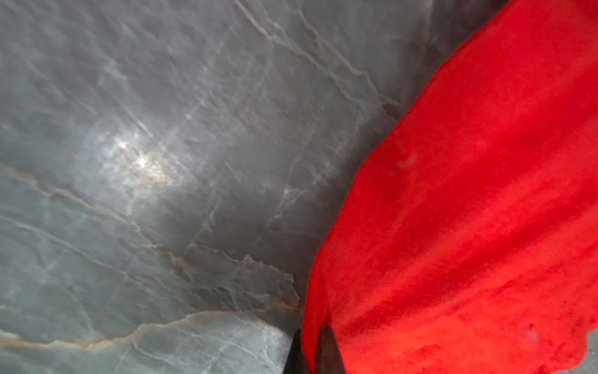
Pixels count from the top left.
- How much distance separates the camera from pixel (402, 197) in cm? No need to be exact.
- about 9 cm
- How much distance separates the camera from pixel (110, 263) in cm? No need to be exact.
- about 8 cm
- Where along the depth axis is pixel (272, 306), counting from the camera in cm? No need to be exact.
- about 9 cm
